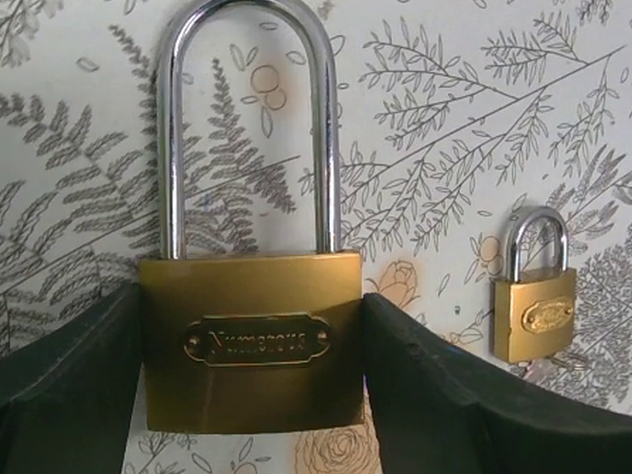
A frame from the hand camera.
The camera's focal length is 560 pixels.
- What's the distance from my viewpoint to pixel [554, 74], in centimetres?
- Close to 21.8 centimetres.
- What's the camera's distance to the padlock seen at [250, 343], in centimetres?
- 13.7 centimetres from the camera.
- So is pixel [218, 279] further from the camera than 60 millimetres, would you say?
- yes
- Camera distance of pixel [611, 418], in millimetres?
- I'd estimate 74 millimetres.
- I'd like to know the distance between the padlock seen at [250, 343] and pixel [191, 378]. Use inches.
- They're about 0.7 inches apart.
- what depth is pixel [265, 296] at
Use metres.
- Looks like 0.137 metres.
